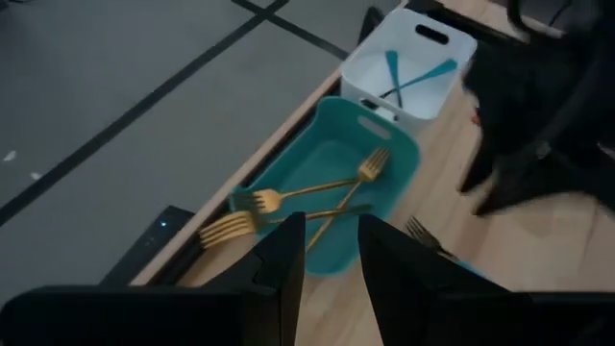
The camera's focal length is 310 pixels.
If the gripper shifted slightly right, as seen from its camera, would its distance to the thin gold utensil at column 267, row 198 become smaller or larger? larger
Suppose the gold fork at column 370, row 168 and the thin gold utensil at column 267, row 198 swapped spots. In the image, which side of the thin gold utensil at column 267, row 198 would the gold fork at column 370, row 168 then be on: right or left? left
